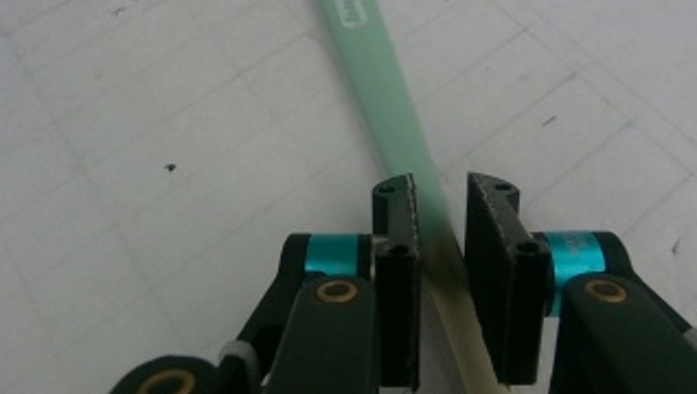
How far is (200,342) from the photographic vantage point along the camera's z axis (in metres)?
0.11

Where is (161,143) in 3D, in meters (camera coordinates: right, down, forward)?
(-0.048, -0.014, 0.128)

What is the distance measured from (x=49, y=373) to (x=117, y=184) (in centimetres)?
4.5

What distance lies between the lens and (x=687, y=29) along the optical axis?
0.12 metres

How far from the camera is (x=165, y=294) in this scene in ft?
0.37

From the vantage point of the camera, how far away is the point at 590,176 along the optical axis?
0.11 meters

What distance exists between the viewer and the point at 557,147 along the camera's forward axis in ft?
0.37

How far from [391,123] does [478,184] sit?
0.126ft

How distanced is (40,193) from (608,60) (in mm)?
151

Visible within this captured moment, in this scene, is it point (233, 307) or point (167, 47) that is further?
point (167, 47)

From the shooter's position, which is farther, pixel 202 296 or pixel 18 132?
pixel 18 132

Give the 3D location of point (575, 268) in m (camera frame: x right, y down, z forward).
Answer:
(0.036, 0.011, 0.072)

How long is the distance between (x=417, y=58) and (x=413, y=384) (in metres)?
0.09

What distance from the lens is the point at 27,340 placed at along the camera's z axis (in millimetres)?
111

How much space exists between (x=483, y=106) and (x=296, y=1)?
0.211 feet

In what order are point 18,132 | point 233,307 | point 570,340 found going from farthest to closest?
point 18,132
point 233,307
point 570,340

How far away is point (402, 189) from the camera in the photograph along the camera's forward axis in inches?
3.44

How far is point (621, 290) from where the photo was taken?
6.3cm

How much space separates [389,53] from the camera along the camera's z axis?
0.13 metres

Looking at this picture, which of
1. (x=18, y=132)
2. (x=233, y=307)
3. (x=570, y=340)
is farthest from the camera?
(x=18, y=132)

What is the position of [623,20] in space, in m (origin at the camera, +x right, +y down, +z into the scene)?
(0.077, -0.050, 0.126)

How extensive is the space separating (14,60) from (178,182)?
0.225 feet

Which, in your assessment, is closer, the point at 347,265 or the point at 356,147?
the point at 347,265
